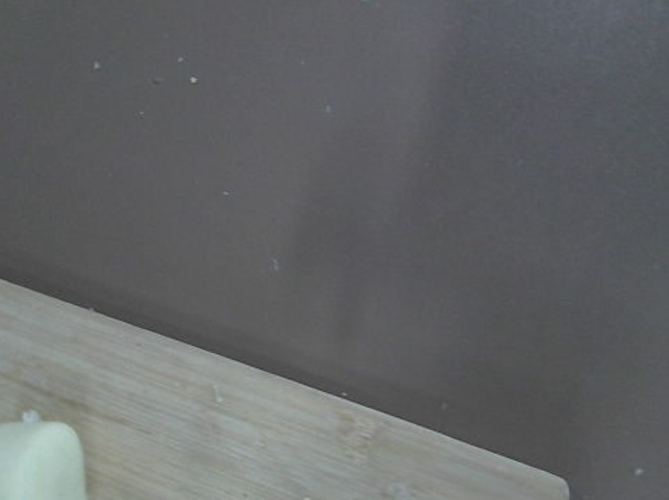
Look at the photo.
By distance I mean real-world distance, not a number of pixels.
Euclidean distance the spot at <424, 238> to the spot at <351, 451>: 9.5 cm
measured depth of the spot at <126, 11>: 31.9 cm
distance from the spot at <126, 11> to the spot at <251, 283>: 14.5 cm
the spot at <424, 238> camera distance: 28.0 cm
